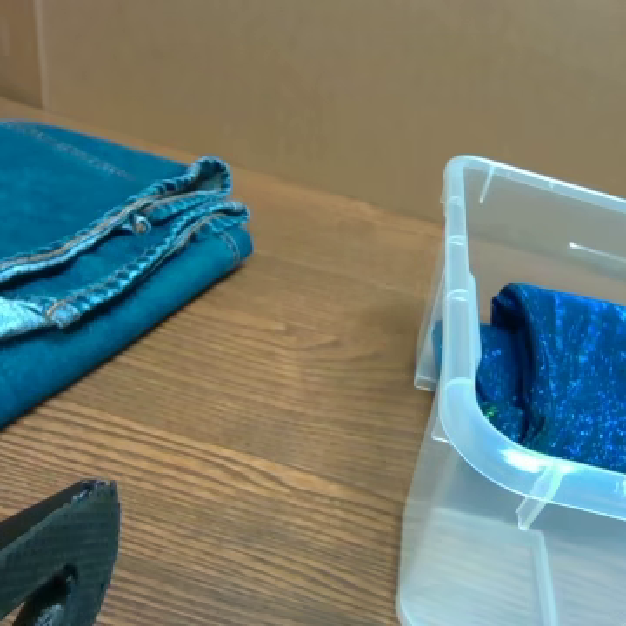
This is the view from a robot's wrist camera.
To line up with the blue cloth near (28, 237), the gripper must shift left.
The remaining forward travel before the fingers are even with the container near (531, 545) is six centimetres.
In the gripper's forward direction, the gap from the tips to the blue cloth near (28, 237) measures twenty-five centimetres.
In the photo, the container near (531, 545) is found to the right of the gripper.
